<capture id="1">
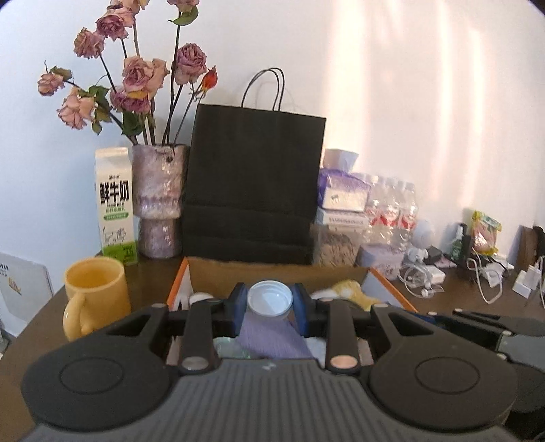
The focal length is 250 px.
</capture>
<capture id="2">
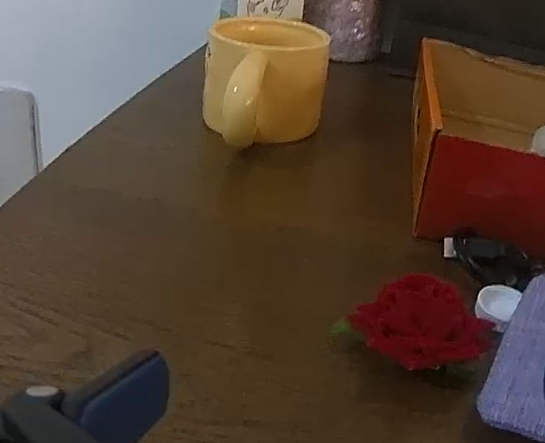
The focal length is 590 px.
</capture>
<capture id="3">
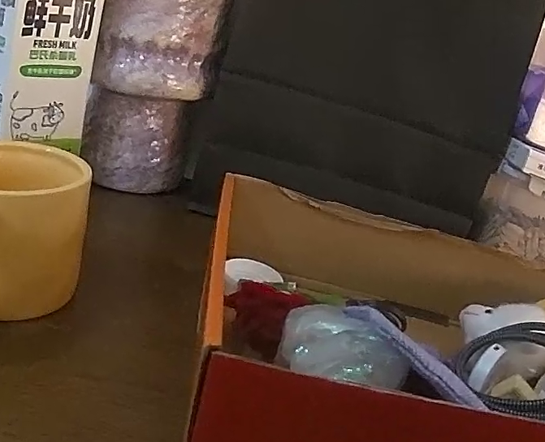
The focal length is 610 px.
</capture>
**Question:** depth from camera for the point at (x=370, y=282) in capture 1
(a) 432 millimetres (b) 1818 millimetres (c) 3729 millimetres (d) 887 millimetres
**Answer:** a

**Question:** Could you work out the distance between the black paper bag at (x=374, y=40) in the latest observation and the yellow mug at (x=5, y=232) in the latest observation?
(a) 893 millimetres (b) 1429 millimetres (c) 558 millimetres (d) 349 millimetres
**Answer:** d

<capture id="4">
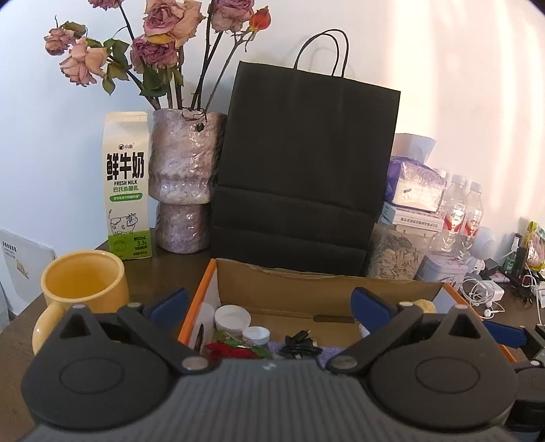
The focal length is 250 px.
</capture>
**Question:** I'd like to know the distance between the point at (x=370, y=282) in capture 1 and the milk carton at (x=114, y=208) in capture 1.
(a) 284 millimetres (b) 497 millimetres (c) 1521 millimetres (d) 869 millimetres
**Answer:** b

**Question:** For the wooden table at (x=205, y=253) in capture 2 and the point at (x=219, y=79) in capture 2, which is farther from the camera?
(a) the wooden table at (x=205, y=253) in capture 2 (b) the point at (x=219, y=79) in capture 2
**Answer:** b

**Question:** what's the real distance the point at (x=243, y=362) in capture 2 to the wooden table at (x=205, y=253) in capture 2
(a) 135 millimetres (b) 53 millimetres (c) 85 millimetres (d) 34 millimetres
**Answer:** c

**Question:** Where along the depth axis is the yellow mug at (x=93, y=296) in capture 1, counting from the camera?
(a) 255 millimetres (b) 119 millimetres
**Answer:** a

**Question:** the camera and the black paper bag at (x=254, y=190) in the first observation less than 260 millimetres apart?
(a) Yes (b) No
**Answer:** b

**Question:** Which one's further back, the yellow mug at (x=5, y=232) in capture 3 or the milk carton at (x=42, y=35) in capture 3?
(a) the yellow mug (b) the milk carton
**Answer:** b

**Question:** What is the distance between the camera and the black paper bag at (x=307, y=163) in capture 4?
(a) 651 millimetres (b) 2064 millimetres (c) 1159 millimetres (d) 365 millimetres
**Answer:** d

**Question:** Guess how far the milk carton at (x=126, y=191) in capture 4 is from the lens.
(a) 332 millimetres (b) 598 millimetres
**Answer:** a

